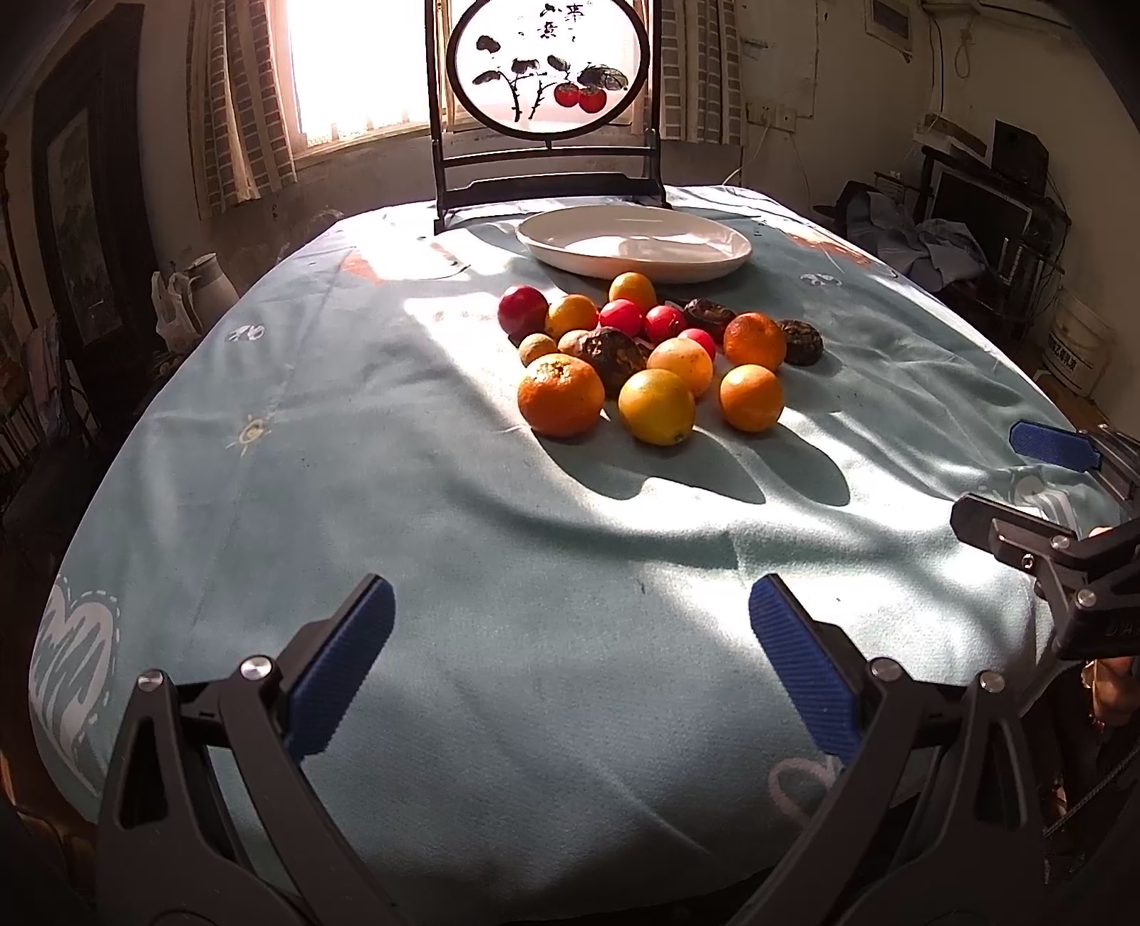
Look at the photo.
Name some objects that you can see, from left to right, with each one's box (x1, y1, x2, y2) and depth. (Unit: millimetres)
1. white oval plate: [517, 204, 752, 283], 473 mm
2. orange fruit: [517, 353, 605, 438], 215 mm
3. orange fruit: [519, 333, 559, 366], 270 mm
4. orange fruit: [545, 295, 598, 342], 295 mm
5. dark brown wrinkled fruit: [581, 328, 646, 399], 248 mm
6. orange fruit: [608, 272, 658, 316], 316 mm
7. orange fruit: [618, 369, 696, 447], 209 mm
8. orange fruit: [646, 338, 714, 398], 238 mm
9. dark brown wrinkled fruit: [683, 298, 736, 345], 302 mm
10. orange fruit: [719, 365, 784, 433], 217 mm
11. orange fruit: [723, 313, 787, 372], 264 mm
12. dark brown wrinkled fruit: [779, 320, 824, 366], 281 mm

